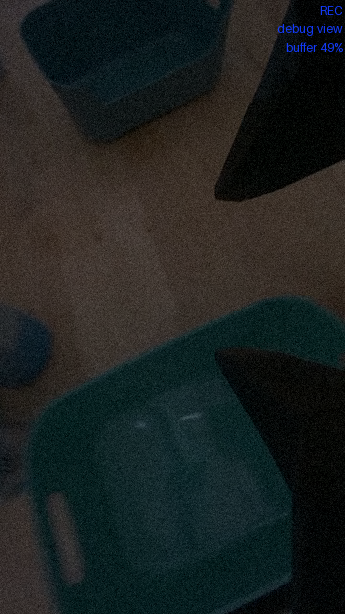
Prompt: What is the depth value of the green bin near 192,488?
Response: Roughly 0.231 m

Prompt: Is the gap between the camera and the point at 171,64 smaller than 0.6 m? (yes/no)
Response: Yes

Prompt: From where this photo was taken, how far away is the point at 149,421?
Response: Roughly 0.250 m

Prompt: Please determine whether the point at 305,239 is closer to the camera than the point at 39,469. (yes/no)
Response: No

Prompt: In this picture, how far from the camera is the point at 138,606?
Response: Roughly 0.192 m

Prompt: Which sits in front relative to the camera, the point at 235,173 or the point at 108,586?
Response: The point at 235,173

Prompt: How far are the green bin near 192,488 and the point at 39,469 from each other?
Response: Roughly 0.111 m

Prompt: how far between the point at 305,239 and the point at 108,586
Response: Roughly 0.309 m

